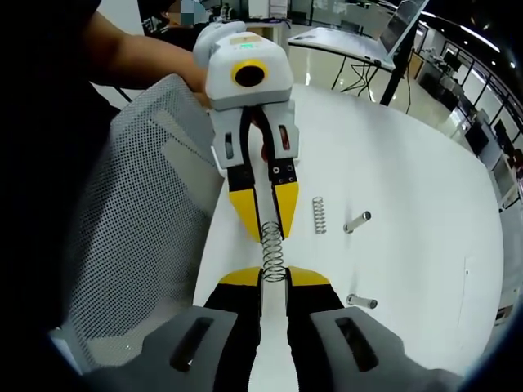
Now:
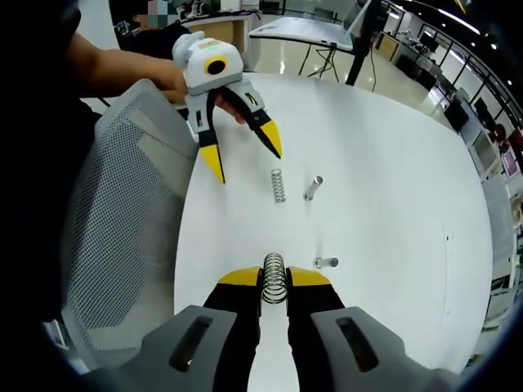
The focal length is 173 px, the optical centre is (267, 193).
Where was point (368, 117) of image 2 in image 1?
[404, 142]
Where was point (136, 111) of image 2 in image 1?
[162, 111]
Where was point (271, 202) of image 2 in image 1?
[311, 232]
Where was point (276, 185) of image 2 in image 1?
[317, 214]
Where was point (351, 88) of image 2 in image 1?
[387, 109]
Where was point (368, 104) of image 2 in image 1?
[403, 127]
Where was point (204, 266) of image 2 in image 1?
hidden
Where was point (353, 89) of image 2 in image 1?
[388, 110]
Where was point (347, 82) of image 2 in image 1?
[382, 102]
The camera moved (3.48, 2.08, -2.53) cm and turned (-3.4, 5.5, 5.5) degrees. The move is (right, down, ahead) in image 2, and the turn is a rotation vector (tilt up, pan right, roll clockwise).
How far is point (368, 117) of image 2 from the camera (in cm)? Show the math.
Match in image 1: (404, 142)
Lens distortion: too large to triangulate
Depth ≈ 36.8 cm
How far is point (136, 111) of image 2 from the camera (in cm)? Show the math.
Match in image 1: (162, 111)
Lens distortion: too large to triangulate
Depth ≈ 17.8 cm
